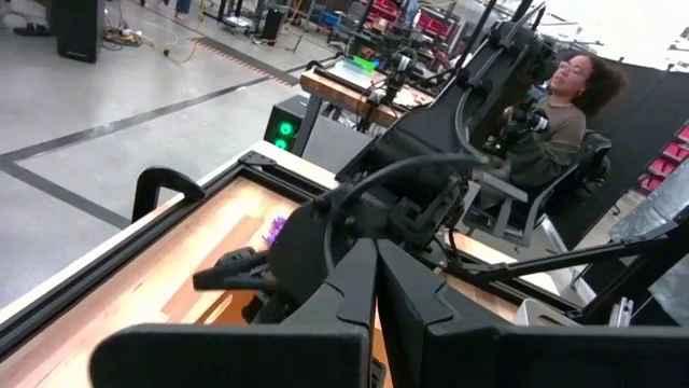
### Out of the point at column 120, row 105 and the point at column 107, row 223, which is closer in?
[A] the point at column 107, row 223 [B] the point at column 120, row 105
A

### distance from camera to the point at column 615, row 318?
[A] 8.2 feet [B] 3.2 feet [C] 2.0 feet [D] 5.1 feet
C

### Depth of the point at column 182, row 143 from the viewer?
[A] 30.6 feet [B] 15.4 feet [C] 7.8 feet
C

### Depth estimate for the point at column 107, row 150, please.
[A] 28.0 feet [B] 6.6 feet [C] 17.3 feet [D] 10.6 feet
B

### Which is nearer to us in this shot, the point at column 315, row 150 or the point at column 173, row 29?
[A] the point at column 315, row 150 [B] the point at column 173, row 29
A

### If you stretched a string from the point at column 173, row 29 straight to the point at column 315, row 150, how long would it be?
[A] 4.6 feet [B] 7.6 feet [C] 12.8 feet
C

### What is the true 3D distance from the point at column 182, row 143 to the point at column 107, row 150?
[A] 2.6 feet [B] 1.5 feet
B

